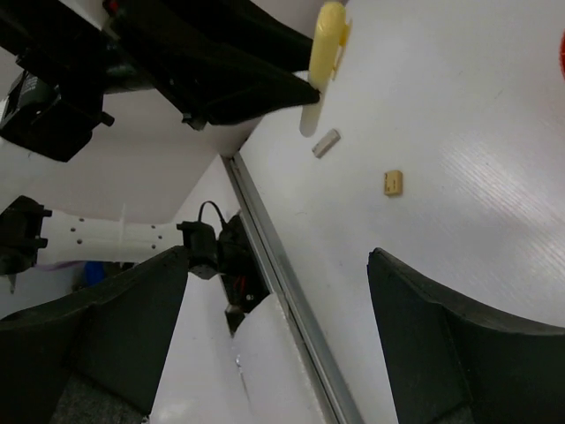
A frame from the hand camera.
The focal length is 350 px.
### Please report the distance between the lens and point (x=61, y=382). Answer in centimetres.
Around 6.9 centimetres.

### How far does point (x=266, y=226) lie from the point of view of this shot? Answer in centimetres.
The depth is 66.3 centimetres.

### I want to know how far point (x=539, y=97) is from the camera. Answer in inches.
It's about 14.9 inches away.

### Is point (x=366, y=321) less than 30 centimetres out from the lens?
no

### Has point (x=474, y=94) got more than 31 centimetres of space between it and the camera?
yes

